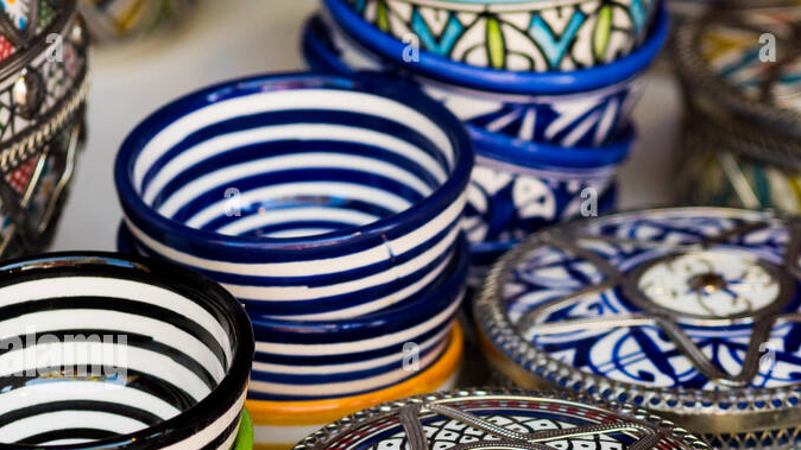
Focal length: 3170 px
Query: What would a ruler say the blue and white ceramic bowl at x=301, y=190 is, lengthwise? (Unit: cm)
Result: I'd say 9.5 centimetres.
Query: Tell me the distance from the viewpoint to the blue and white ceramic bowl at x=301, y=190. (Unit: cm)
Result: Estimated at 89.6 centimetres.
